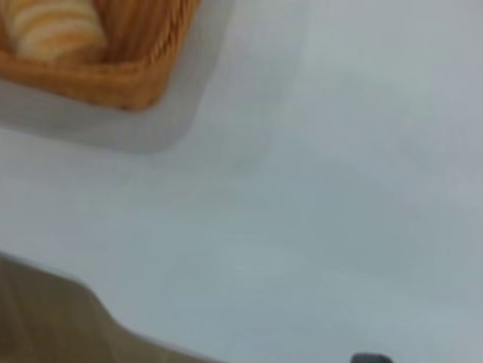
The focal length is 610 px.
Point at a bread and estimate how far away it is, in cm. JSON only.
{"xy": [51, 29], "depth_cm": 41.7}
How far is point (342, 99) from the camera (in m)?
0.481
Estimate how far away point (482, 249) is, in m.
0.441
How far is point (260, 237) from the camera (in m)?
0.441
